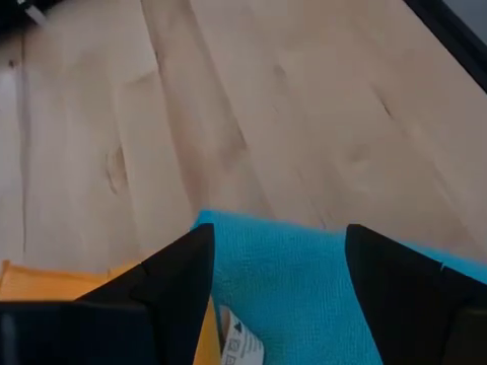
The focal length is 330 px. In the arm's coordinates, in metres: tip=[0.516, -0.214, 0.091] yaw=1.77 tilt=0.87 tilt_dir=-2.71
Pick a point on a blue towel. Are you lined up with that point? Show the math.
Blue towel: at (284, 294)
Where the gripper would land if lowered vertically: (310, 279)
Offset right in the picture ~ -0.014 m
Offset up in the picture ~ -0.006 m
Picture right, in the arm's axes = (cos(yaw), sin(yaw)) = (cos(1.77), sin(1.77)) = (-0.198, 0.980)
Picture up, in the arm's axes = (-sin(yaw), cos(yaw)) = (-0.980, -0.198)
Move = offset right * picture right + offset up * picture up = -0.014 * (-0.198, 0.980) + (-0.006) * (-0.980, -0.198) = (0.009, -0.013) m
Target = tip + move = (0.516, -0.214) + (0.009, -0.013) = (0.525, -0.227) m
Distance to move = sqrt(0.009**2 + (-0.013)**2) = 0.016 m
Lined up (within 0.02 m)? 0.016 < 0.02, so yes
